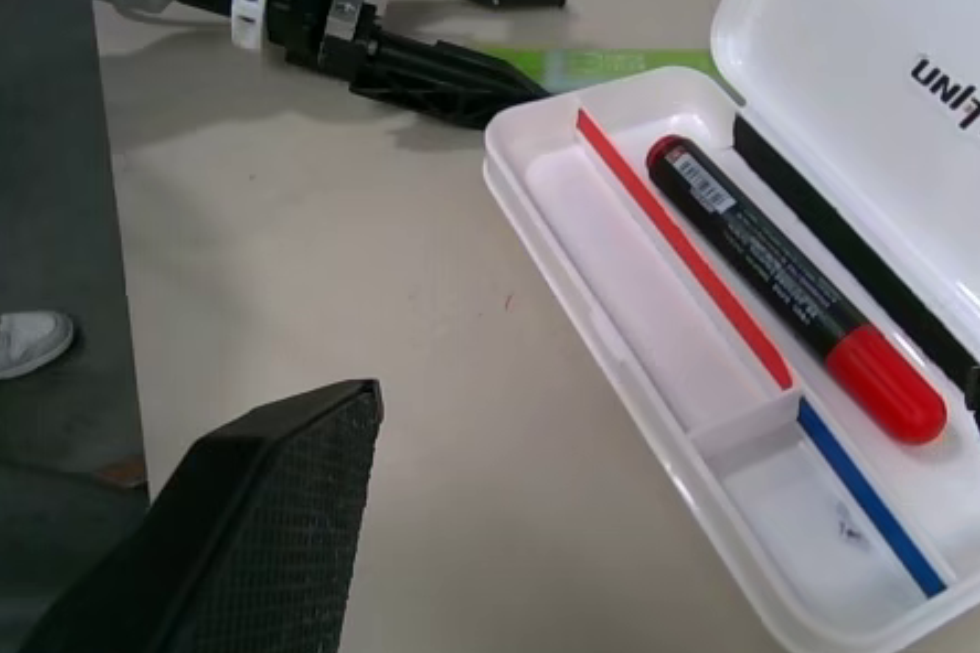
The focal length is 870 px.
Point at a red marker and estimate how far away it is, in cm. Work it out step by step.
Position in the image: (857, 354)
Endpoints: (775, 310), (816, 270)
Apparent span = √((816 − 775)² + (310 − 270)²) = 57 px
Physical span ≈ 1.6 cm
Depth = focal length × physical span / apparent span = 870 × 1.6 / 57 = 24.4 cm
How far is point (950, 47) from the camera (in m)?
0.229
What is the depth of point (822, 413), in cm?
21.7
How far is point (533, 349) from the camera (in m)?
0.244
